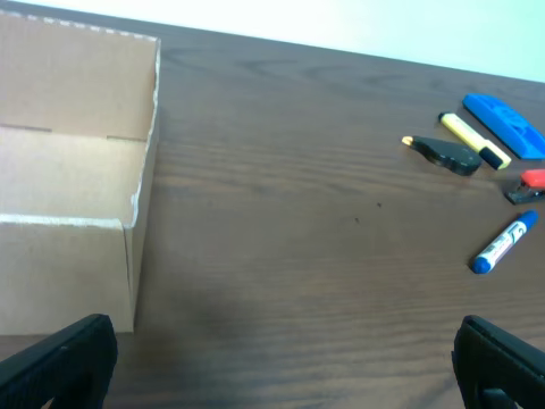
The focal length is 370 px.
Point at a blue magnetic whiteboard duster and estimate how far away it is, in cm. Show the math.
Position in the image: (508, 124)
Edges: (475, 94), (544, 158)
Span in pixels = √((544 − 475)² + (158 − 94)²) = 94 px
Actual span ≈ 14.3 cm
Distance from the camera = focal length × actual span ÷ span in pixels = 370 × 14.3 ÷ 94 = 56.3 cm
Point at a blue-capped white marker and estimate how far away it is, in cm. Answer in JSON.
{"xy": [487, 259], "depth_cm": 32.7}
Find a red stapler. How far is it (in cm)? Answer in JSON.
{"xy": [541, 186], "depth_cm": 42.0}
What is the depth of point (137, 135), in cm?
33.5
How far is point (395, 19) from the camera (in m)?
0.628
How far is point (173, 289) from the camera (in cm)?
25.1
